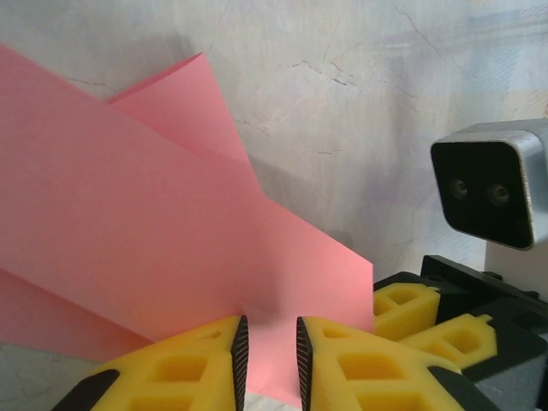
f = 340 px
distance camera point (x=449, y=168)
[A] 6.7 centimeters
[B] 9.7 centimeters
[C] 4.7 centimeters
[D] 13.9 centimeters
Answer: D
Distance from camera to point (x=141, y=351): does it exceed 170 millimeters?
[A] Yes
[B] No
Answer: B
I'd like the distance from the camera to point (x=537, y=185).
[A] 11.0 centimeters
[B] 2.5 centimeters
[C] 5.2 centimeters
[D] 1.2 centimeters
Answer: A
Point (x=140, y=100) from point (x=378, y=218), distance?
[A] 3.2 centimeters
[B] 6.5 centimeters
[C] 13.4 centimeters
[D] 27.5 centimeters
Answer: C
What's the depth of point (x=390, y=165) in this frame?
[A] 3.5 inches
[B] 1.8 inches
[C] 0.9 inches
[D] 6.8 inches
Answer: D
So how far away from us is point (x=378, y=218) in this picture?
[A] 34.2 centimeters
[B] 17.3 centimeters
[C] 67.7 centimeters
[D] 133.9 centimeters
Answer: B
